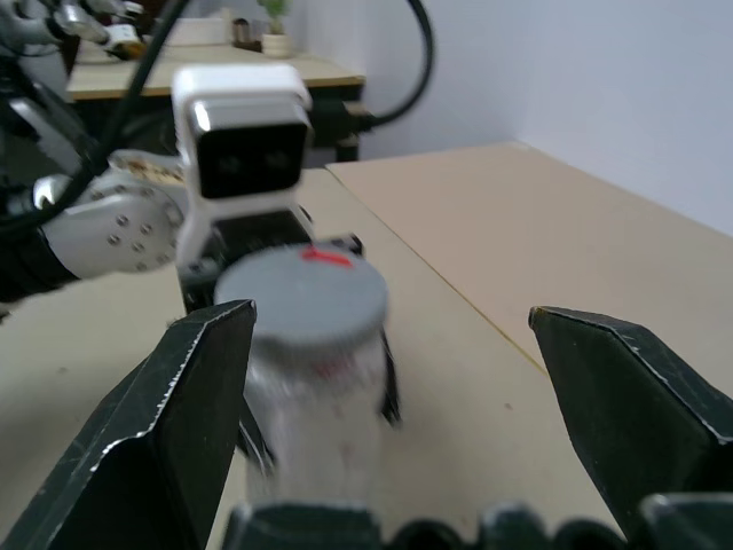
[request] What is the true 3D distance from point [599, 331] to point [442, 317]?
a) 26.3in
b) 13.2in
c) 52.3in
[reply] b) 13.2in
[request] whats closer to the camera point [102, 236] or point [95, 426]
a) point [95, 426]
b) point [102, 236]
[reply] a) point [95, 426]
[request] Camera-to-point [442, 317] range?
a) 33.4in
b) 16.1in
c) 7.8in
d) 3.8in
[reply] b) 16.1in
